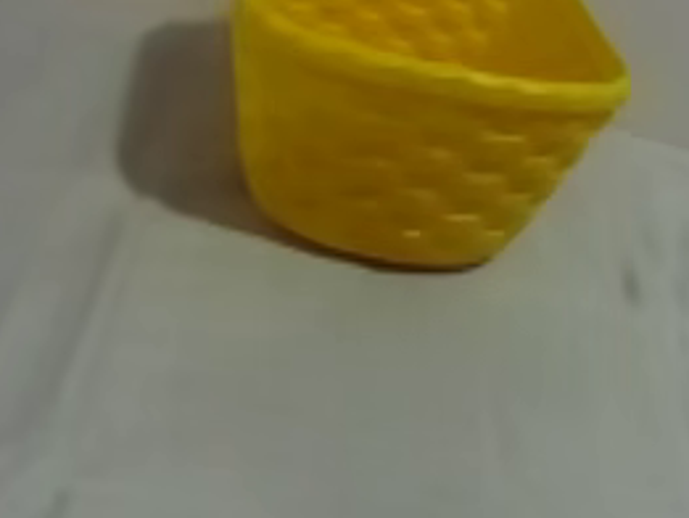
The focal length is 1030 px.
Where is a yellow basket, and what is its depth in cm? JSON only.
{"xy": [434, 99], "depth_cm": 41.5}
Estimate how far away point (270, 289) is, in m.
0.458
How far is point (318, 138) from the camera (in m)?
0.437
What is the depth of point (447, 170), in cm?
44.8
